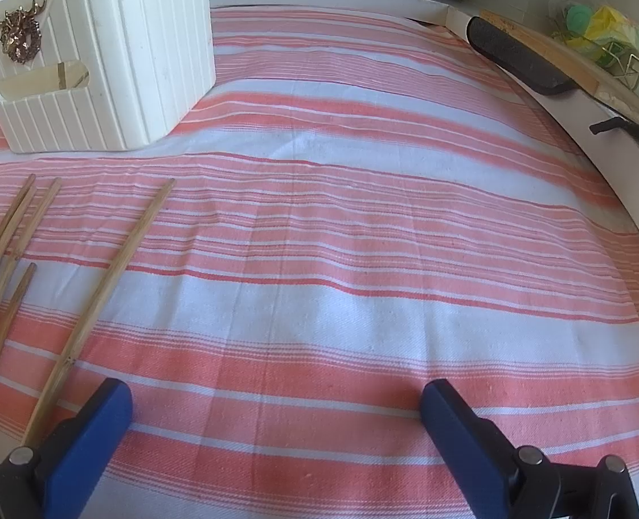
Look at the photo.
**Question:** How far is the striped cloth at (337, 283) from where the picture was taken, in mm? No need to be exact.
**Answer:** 137 millimetres

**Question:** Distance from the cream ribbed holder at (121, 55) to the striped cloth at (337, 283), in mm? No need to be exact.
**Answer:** 161 millimetres

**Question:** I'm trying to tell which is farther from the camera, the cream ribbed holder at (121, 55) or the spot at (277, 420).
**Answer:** The cream ribbed holder at (121, 55)

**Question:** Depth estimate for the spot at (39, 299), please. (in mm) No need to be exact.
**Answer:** 116 millimetres

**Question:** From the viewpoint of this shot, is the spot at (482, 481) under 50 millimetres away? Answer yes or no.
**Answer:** No

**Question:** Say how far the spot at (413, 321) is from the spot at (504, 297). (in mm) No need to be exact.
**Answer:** 49 millimetres

